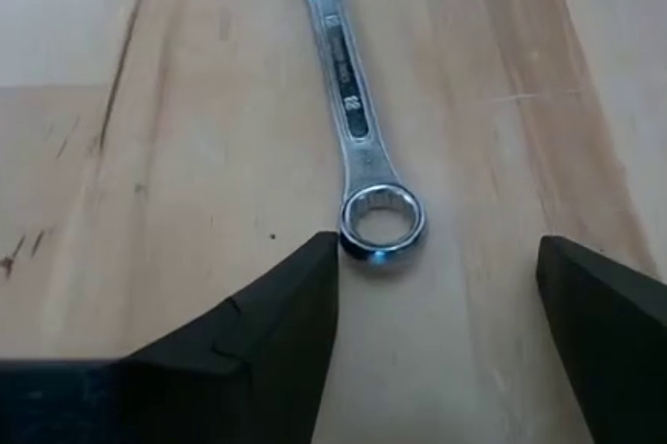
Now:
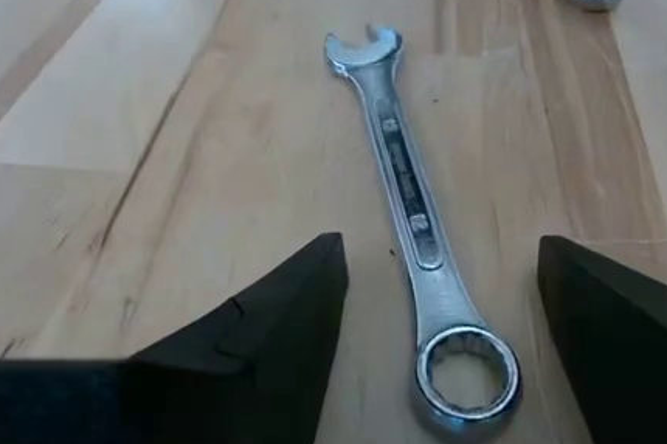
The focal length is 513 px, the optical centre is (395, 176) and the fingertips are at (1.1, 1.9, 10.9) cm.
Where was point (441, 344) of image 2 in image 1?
[365, 199]
